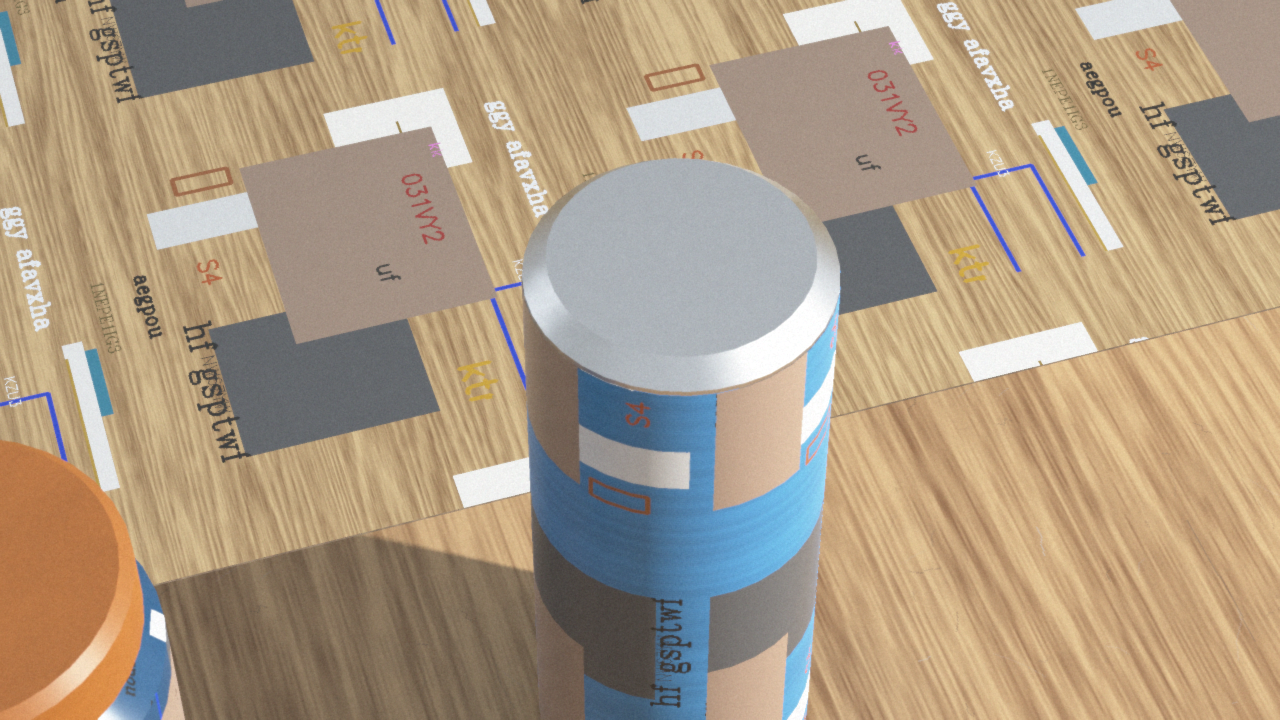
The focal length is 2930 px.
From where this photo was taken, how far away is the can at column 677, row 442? 48.0 centimeters.
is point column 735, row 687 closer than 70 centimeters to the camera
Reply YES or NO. YES.
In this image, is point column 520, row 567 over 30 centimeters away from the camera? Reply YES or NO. YES.
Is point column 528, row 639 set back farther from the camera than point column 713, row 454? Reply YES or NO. YES.
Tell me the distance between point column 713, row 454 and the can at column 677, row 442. 0.7 centimeters.
